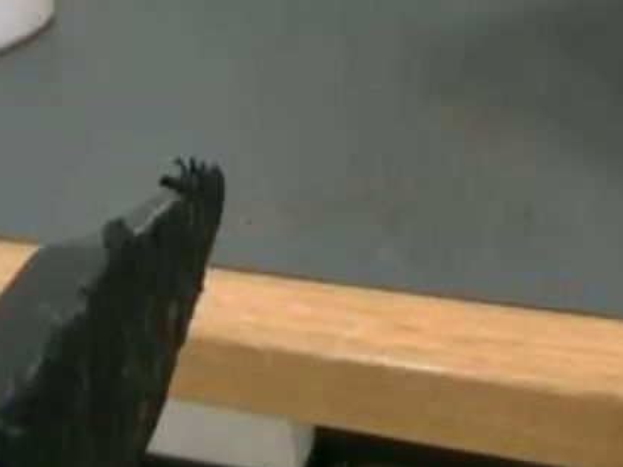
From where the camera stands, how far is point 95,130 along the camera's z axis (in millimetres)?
424

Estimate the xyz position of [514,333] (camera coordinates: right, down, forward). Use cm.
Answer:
(7.3, 2.7, 25.3)

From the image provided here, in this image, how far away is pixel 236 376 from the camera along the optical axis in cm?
28.7

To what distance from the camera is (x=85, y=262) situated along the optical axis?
0.332 ft

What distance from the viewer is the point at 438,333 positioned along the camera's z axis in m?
0.260

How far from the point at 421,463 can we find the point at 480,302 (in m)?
1.084

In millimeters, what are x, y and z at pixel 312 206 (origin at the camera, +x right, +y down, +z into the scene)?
(2, -10, 333)

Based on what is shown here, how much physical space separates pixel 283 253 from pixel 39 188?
138mm

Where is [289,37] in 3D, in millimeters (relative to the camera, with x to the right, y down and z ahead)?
(-13, -102, 510)

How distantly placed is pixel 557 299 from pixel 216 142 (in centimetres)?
19.9

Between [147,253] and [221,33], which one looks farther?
[221,33]

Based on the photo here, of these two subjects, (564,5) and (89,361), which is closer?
(89,361)

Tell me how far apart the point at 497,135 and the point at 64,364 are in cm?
30.1

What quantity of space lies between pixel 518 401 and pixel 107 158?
0.242 m

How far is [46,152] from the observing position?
0.407 m

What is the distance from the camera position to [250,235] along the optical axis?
0.321m

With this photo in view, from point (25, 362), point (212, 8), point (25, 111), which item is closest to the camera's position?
point (25, 362)

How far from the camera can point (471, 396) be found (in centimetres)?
24.7

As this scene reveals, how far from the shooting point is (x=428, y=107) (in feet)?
1.300

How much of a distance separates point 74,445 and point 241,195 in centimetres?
25.7

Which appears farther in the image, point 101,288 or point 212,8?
point 212,8

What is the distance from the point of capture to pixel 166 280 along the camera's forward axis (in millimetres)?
116

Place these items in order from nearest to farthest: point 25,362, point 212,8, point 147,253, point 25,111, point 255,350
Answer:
point 25,362 < point 147,253 < point 255,350 < point 25,111 < point 212,8
